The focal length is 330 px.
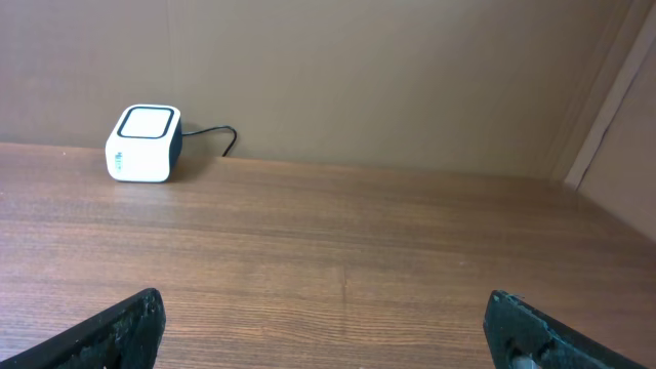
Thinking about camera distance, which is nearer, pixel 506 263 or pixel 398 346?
pixel 398 346

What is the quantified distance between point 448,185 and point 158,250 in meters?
0.483

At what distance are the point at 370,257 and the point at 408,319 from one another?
9.3 cm

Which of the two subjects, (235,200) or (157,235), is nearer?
(157,235)

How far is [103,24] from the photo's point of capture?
533 mm

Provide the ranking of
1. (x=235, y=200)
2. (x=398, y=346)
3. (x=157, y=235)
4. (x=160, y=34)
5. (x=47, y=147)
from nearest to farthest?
(x=398, y=346), (x=157, y=235), (x=235, y=200), (x=160, y=34), (x=47, y=147)

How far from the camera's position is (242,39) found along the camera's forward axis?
1.810 ft

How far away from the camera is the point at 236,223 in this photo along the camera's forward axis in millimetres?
434

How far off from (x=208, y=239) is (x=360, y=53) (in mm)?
390

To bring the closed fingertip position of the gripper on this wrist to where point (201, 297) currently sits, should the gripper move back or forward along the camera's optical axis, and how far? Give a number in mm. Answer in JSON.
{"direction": "forward", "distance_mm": 225}

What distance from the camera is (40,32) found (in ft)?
1.754

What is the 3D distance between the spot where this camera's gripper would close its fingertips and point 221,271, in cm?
28.9

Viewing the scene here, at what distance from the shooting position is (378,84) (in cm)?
59.1

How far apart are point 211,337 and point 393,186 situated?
0.391 metres

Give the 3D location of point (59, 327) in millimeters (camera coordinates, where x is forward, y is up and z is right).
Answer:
(276, -121, -222)

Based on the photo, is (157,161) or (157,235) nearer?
(157,235)

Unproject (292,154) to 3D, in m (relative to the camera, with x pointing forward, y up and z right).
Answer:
(0.642, 0.056, -0.062)

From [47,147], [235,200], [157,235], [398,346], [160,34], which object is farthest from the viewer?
[47,147]

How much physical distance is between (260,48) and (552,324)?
574 millimetres

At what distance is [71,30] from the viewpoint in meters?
0.535

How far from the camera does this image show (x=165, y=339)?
27.6 centimetres

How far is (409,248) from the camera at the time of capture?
42.6cm

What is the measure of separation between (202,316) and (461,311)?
0.255m

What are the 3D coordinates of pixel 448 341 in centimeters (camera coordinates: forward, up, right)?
(30.2, -14.5, 11.3)

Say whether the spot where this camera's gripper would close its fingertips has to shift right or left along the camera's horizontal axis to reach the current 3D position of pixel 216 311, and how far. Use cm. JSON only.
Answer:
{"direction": "left", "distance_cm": 10.0}

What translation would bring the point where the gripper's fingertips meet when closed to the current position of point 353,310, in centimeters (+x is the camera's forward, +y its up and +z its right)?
(23.1, -8.9, 2.8)

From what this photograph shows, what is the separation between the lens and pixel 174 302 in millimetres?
311
